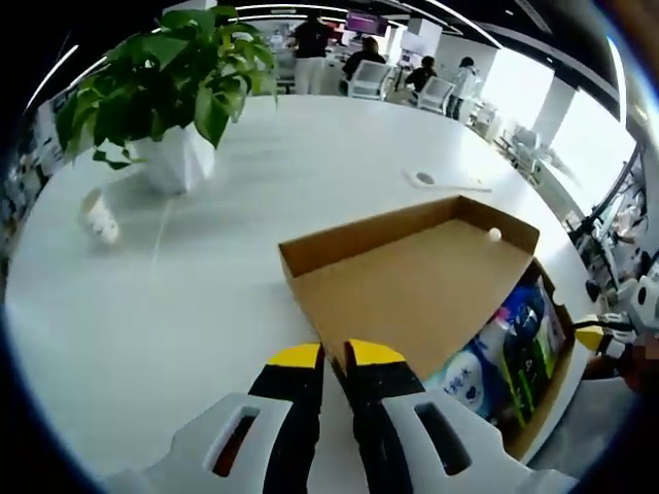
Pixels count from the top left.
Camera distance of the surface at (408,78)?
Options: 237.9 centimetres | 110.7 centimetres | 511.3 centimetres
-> 237.9 centimetres
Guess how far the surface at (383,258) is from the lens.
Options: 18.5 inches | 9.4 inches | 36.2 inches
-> 9.4 inches
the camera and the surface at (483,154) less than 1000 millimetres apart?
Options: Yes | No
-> Yes
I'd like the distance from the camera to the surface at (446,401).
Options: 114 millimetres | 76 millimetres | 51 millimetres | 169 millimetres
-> 51 millimetres
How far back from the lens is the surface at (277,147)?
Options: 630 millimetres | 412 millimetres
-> 412 millimetres
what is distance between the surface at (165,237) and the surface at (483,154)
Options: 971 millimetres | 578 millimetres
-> 971 millimetres
